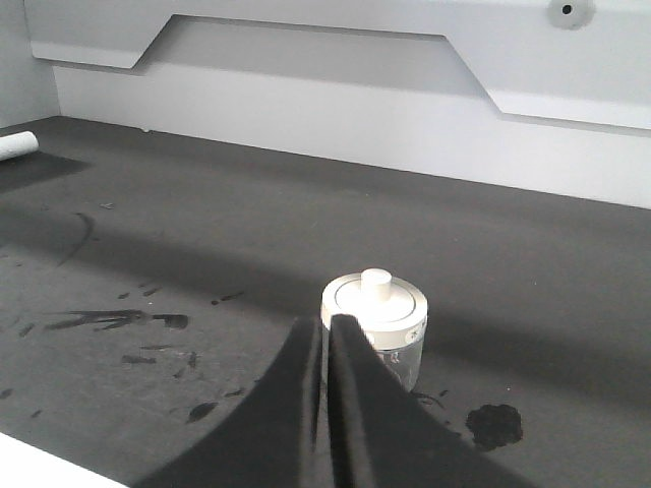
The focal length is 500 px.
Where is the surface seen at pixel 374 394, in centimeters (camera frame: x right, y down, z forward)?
(0.8, 2.8, 8.3)

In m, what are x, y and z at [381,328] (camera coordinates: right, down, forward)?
(0.039, 0.071, 0.350)

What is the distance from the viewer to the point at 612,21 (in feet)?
2.30

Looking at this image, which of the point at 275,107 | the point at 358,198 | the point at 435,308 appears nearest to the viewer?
the point at 435,308

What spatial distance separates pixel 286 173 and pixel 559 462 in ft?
2.08

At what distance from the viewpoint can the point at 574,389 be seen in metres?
0.42

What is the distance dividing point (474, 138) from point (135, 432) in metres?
0.70

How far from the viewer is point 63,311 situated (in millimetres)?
477

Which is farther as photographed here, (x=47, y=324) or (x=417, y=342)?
(x=47, y=324)

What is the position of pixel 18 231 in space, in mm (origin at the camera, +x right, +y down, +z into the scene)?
(-381, 5, 625)

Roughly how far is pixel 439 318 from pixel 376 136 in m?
0.49

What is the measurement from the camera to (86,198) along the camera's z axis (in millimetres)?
729

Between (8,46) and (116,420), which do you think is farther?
(8,46)

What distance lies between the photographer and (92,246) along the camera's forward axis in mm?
599

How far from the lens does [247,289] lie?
0.53 metres

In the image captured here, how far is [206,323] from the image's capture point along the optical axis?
0.47 metres

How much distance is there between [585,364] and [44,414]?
1.445ft

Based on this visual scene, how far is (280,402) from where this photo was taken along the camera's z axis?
0.265ft

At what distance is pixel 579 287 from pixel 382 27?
1.646ft

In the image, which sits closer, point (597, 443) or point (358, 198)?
point (597, 443)

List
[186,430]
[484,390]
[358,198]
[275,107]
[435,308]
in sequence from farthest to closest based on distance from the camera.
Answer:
[275,107], [358,198], [435,308], [484,390], [186,430]

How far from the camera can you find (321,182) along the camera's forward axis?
2.775 feet
